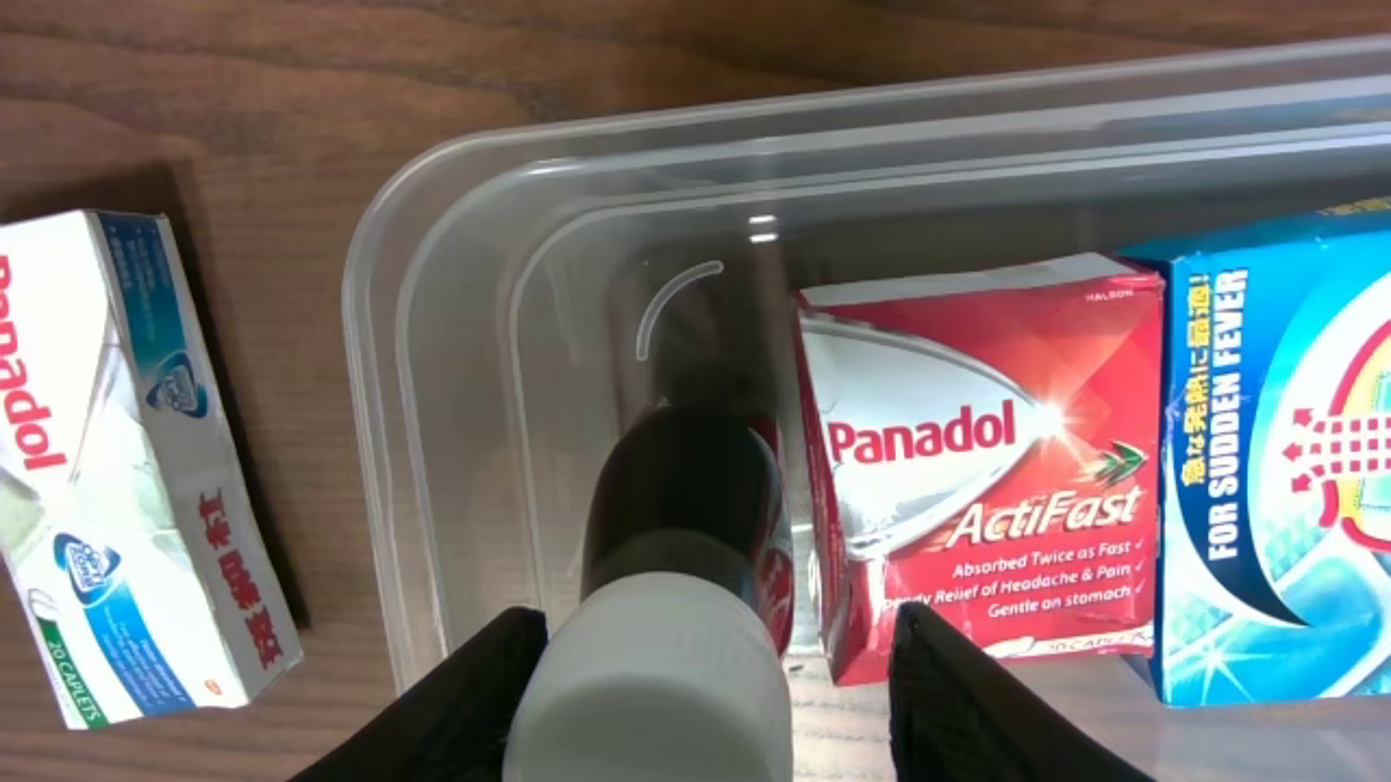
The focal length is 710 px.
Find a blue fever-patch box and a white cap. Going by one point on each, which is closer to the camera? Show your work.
Blue fever-patch box: pixel (1272, 622), depth ≈ 14.9 cm
White cap: pixel (655, 702), depth ≈ 6.9 cm
Compare the depths: 6.9 < 14.9
Closer: white cap
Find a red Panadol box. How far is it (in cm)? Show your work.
Position in the image: (983, 370)
Opposite edges: (976, 271), (1006, 657)
Span in pixels = √((1006 − 976)² + (657 − 271)²) = 387 px
Physical span ≈ 8.0 cm
Distance = focal length × physical span / span in pixels = 710 × 8.0 / 387 = 14.7 cm
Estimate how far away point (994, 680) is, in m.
0.07
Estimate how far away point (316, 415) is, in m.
0.19
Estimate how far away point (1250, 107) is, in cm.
16.1
